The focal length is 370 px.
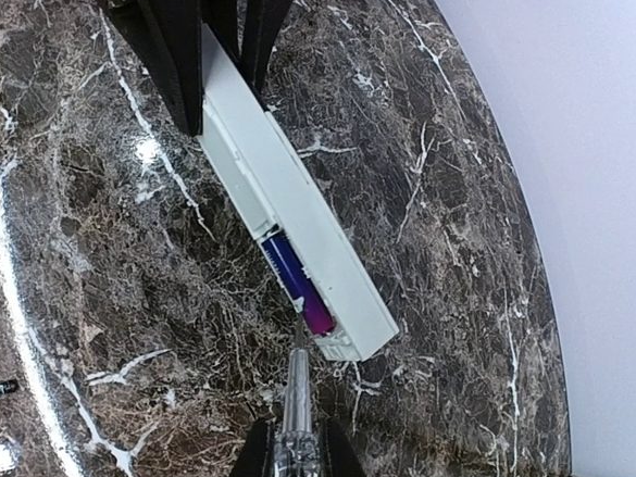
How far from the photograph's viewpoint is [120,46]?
29.0 centimetres

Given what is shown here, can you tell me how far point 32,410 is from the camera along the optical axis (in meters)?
0.203

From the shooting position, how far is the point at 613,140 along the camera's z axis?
1.290 feet

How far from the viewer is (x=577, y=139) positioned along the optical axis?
44.0 centimetres

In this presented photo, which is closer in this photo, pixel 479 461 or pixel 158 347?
pixel 158 347

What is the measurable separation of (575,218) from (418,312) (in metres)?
0.319

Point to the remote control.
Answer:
(286, 200)

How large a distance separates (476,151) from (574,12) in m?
0.268

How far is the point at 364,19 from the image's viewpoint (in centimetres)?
44.2

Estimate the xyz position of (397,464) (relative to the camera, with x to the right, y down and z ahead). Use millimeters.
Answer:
(85, 233, 331)

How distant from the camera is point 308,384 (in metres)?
0.108

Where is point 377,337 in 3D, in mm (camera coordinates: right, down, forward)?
(22, 36, 133)

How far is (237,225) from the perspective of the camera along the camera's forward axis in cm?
31.0

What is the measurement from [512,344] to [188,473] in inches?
16.41

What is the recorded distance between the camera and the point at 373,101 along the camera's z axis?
0.409 meters

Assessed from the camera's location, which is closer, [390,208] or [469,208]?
[390,208]

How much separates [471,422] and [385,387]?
0.147m

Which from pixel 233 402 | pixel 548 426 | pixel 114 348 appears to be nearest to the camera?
pixel 114 348
